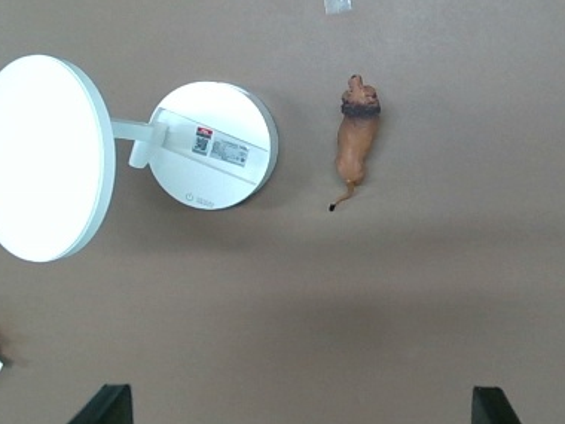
**How far away does the point at column 34, row 52 sit from the point where this was shot?
1: 580 mm
2: 1234 mm**
1: 580 mm

**Camera-wise, the point at column 550, row 40 or the point at column 139, row 261, which is closer?
1: the point at column 550, row 40
2: the point at column 139, row 261**
1: the point at column 550, row 40

**the camera and the point at column 115, row 95 less than 300 mm apart?
1: Yes
2: No**
2: No

**How far is the point at column 550, row 155 from where the picture was taken?
1: 1644 mm
2: 508 mm
3: 283 mm
4: 914 mm**
2: 508 mm

**What is the Euclidean distance between the point at column 550, row 155 and the point at column 115, row 95?
1: 615 mm
2: 194 mm
3: 285 mm
4: 419 mm**
4: 419 mm

**What depth does the camera see the point at column 34, row 91 at?
1: 116 mm
2: 197 mm
3: 333 mm**
3: 333 mm

**How far into the scene is the point at column 43, row 206, counting from the camera?
1: 335 mm
2: 552 mm**
1: 335 mm

